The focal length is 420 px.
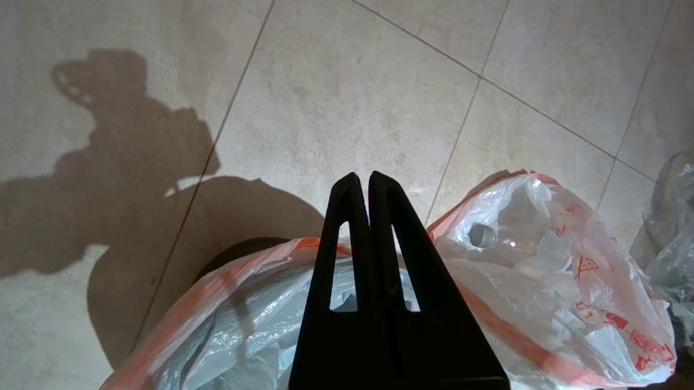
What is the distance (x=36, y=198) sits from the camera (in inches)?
16.81

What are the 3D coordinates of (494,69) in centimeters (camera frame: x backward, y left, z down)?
(-59.8, -20.6, -17.6)

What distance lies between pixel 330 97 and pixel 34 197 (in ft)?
1.15

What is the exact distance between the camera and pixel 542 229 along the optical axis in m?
0.53

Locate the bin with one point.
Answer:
(238, 250)

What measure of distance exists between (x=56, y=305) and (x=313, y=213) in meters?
0.31

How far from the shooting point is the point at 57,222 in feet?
1.42

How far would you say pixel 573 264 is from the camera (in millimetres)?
459

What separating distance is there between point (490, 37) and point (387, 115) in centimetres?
19.4

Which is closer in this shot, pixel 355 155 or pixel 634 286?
pixel 634 286

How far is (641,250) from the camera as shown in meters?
0.70

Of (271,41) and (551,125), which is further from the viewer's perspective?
(551,125)

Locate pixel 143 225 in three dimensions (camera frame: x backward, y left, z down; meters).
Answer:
(-0.458, 0.232, 0.036)

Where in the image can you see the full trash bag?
(550, 276)

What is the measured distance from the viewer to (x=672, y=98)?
2.369 feet

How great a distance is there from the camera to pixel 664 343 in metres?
0.37

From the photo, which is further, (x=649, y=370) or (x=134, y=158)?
(x=134, y=158)

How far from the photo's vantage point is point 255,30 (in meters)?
0.49

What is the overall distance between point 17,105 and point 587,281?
2.042 feet
